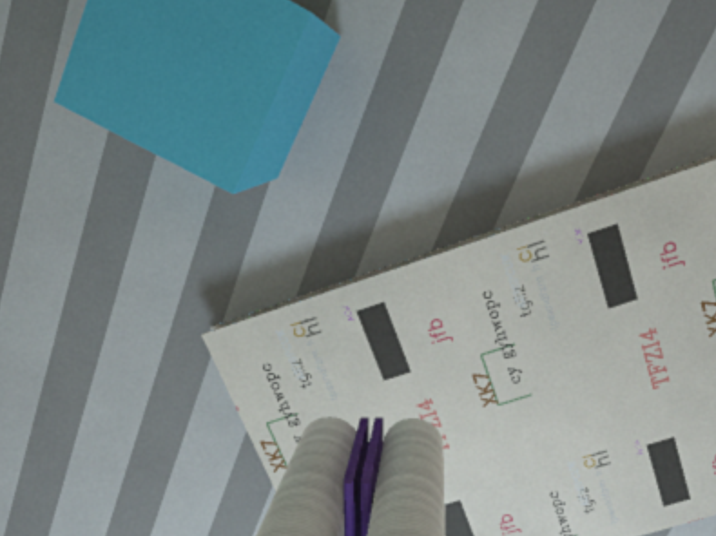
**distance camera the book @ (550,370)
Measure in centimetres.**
21.3

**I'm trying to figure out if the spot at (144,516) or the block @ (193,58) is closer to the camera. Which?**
block @ (193,58)

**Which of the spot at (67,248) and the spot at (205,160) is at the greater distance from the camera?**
spot at (67,248)

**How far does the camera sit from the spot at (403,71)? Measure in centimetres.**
20.8

